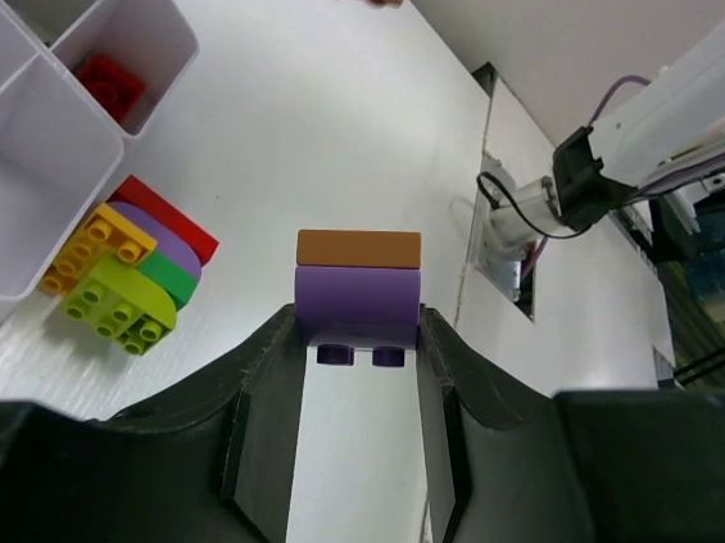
Q1. The orange lego at pixel <359, 249>, length end to end?
A) 16mm
B) 8mm
C) 32mm
D) 62mm
A1. C) 32mm

Q2. quick check: the red lego at pixel <110, 84> or the purple lego at pixel <356, 306> closer to cam?
A) the purple lego
B) the red lego
A2. A) the purple lego

Q3. camera to the orange lego at pixel <359, 249> distance pls
A) 128mm
B) 61mm
C) 88mm
A3. A) 128mm

